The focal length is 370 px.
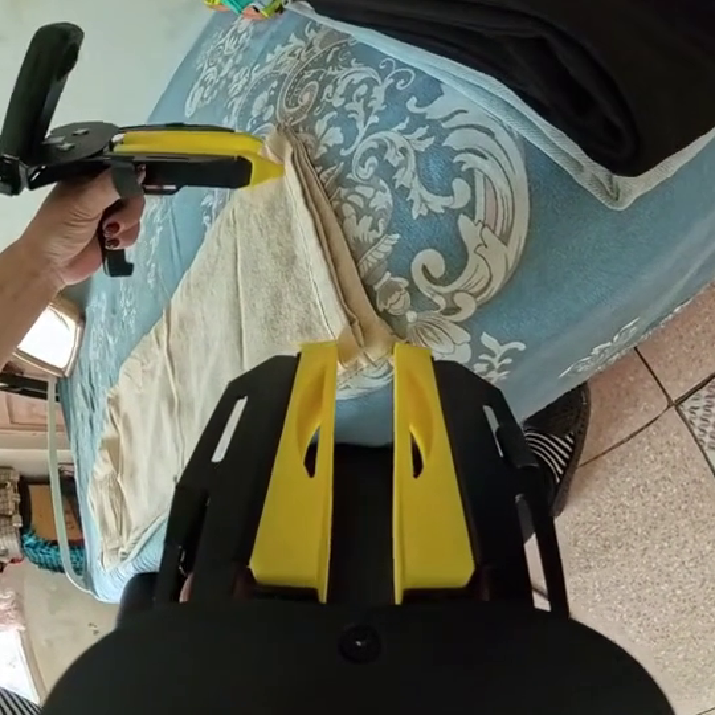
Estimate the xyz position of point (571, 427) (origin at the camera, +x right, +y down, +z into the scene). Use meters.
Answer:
(0.435, 0.141, 0.674)

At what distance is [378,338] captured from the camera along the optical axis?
24.6 cm

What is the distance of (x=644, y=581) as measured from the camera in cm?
57.3

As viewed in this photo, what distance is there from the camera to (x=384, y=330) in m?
0.248

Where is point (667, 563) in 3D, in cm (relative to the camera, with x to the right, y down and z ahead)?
(65.8, 43.7, 54.4)

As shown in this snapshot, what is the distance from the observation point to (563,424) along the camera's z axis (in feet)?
2.218

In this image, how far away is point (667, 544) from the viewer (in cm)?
55.4

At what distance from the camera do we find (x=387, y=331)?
24.9 centimetres

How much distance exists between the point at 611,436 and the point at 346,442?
2.164 feet

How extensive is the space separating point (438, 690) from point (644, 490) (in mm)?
858

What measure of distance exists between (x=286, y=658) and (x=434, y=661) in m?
0.021

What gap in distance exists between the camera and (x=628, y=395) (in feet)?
2.163

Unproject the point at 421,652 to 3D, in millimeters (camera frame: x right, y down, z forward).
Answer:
(9, 43, 43)

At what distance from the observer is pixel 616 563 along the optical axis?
0.626 m

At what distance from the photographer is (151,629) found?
0.144 feet

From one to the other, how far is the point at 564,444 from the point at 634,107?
2.367 ft

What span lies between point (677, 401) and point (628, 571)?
0.385m
